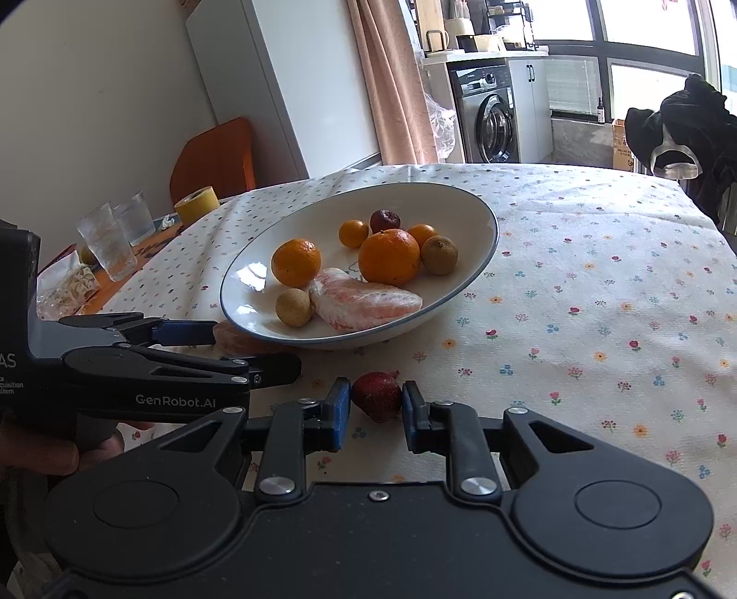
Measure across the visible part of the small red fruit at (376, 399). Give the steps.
Physical span ≈ 2.1 cm
Edge pixels: (376, 371), (376, 422)
Apparent span = 422 - 371 = 51 px
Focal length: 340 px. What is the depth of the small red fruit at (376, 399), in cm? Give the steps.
Distance from the camera = focal length · physical span / apparent span = 340 · 2.1 / 51 = 14.0 cm
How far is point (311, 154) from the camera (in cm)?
98.5
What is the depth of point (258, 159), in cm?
110.5
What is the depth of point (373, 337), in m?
0.17
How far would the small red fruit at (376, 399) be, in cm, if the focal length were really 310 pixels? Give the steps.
Distance from the camera = focal length · physical span / apparent span = 310 · 2.1 / 51 = 12.8 cm
